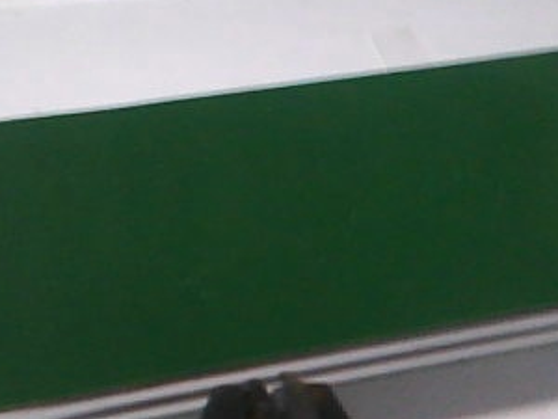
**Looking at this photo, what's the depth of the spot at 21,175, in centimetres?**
Approx. 39.4 cm

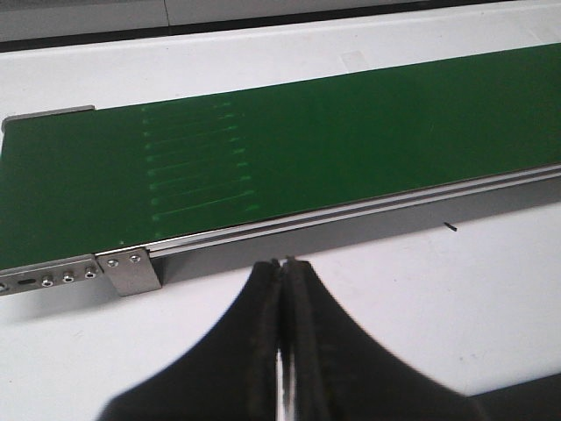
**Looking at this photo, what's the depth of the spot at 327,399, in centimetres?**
Approx. 6.2 cm

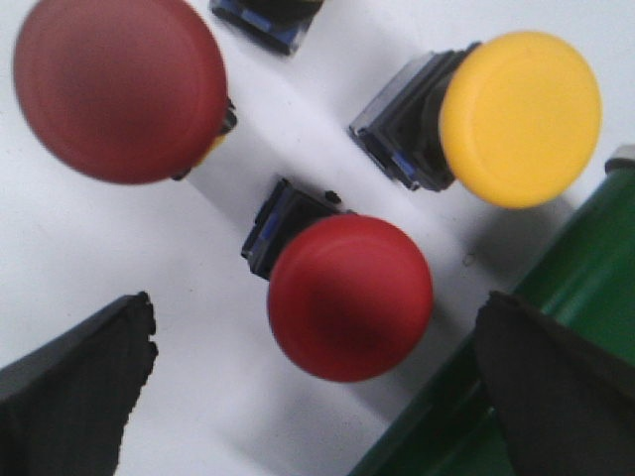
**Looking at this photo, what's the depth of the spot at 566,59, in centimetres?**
Approx. 10.8 cm

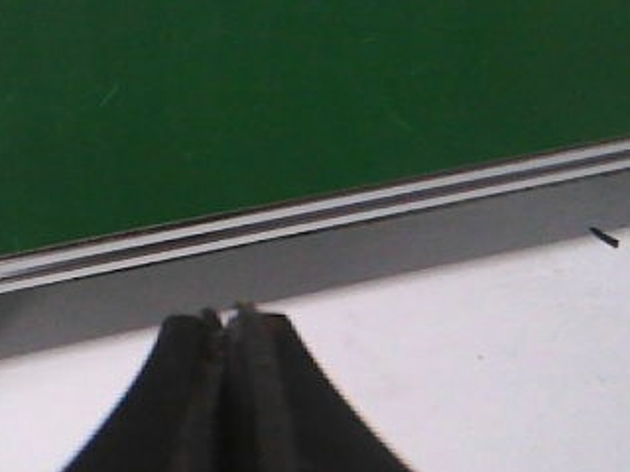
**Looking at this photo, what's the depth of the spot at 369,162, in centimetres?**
Approx. 34.6 cm

